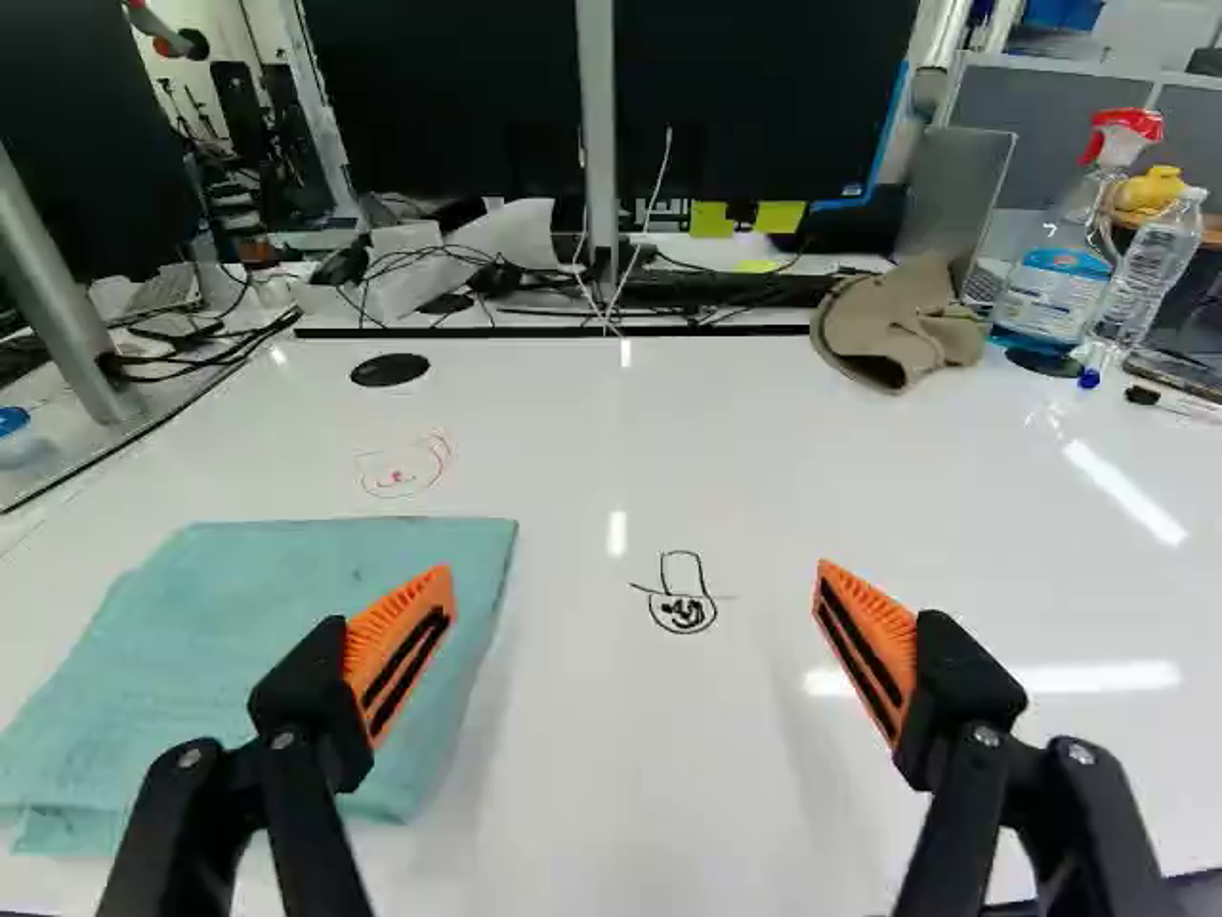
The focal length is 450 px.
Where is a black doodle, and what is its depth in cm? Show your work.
Position in the image: (682, 608)
Endpoints: (648, 602), (704, 583)
Apparent size = √((704 - 648)² + (602 - 583)²) = 59 px
Actual size ≈ 4.0 cm
Distance = focal length × actual size / apparent size = 450 × 4.0 / 59 = 30.5 cm
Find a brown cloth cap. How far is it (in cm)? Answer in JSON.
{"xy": [900, 325], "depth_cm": 59.4}
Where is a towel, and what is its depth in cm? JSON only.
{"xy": [209, 633], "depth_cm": 25.7}
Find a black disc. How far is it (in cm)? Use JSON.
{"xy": [388, 369], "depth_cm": 54.2}
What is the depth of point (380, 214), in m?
0.731
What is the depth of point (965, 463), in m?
0.414
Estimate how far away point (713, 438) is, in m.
0.438
